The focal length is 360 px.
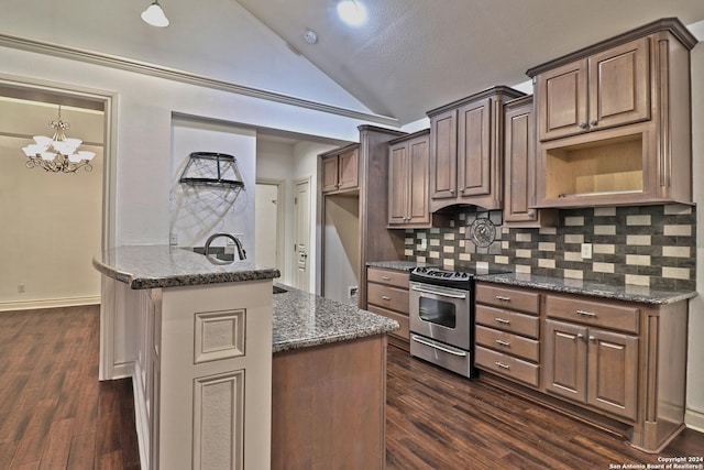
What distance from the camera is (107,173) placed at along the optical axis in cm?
291

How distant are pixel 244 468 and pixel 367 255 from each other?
10.9 ft

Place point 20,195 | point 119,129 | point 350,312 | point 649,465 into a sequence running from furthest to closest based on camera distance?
point 20,195, point 119,129, point 649,465, point 350,312

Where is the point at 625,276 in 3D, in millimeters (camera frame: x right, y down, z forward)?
(1971, 301, 2584)

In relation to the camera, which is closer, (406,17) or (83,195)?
(406,17)

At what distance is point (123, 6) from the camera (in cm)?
299

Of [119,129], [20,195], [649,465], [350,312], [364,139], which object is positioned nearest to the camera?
[350,312]

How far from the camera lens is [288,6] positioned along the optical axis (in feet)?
11.1

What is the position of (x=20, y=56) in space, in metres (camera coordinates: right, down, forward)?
(-2.43, -1.31, 2.63)

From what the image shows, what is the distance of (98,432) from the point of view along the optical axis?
85.7 inches

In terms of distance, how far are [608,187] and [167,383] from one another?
3049 mm

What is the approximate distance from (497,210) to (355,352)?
2.59 m

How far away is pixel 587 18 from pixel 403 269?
2532 mm

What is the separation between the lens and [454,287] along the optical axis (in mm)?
3094

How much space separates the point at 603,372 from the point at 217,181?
3.37 metres

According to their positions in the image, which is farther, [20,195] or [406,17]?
[20,195]

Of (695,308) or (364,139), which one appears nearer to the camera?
(695,308)

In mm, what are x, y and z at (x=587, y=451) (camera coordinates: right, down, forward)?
(1344, 1234, 2041)

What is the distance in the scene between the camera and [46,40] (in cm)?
270

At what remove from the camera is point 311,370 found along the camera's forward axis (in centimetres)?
126

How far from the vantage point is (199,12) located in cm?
329

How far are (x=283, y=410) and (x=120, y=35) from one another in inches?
131

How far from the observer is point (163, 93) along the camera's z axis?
3.16 metres
